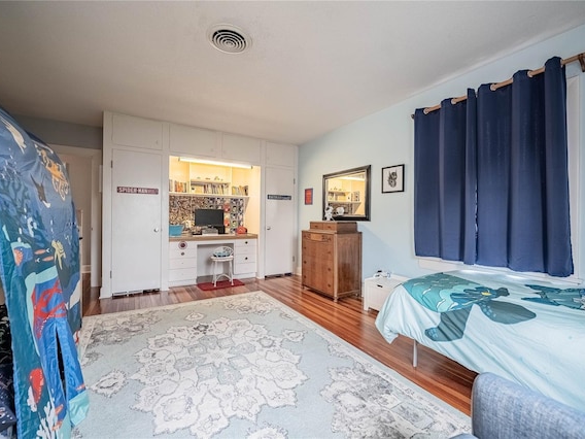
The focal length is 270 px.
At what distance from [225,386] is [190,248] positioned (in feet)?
10.1

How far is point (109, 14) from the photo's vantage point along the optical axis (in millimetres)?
2022

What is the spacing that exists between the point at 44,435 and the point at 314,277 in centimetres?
331

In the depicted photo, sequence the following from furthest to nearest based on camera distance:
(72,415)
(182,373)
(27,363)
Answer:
(182,373)
(72,415)
(27,363)

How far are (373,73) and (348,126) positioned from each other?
1598 mm

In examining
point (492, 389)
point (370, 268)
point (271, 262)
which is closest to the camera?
point (492, 389)

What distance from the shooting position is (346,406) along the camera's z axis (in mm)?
1682

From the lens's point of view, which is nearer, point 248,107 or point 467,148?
point 467,148

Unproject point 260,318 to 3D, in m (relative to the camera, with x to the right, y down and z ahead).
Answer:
(-0.37, 1.14, 3.13)

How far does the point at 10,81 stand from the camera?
3083mm

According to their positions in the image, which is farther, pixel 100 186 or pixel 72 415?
pixel 100 186

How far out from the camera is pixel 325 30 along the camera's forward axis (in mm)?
2125

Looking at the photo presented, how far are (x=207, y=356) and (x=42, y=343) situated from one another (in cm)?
123

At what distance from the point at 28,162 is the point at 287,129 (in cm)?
354

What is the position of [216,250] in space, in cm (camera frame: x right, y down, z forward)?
(-130, 54, 472)

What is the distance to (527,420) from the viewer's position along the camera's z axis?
0.82m

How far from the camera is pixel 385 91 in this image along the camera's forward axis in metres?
3.17

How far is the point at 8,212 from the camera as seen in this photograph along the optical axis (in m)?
1.22

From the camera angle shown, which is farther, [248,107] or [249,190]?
[249,190]

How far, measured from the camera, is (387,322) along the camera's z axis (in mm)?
2148

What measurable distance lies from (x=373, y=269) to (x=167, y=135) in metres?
3.80

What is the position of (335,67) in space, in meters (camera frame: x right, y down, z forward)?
(0.43, -1.50, 2.66)

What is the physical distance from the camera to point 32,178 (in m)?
1.65
